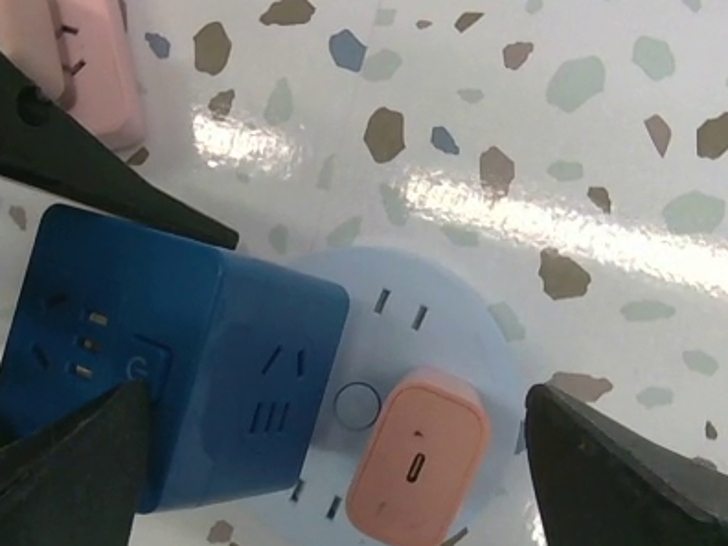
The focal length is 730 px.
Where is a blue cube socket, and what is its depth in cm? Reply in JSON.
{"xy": [228, 333], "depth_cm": 15.9}
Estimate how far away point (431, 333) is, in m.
0.245
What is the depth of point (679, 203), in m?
0.239
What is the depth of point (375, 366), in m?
0.248
